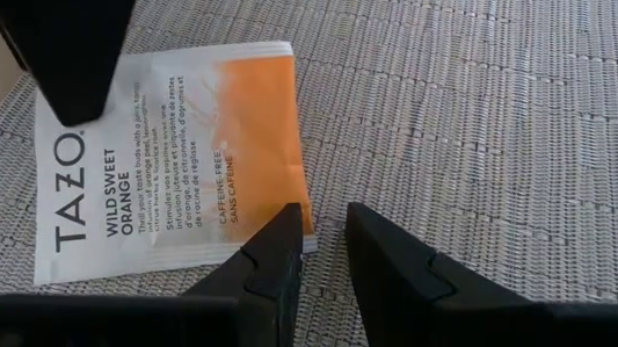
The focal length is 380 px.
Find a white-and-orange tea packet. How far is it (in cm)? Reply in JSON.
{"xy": [167, 179], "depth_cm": 10.1}
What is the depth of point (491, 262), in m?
0.10
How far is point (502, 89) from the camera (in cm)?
11.4
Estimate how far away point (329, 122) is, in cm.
11.2
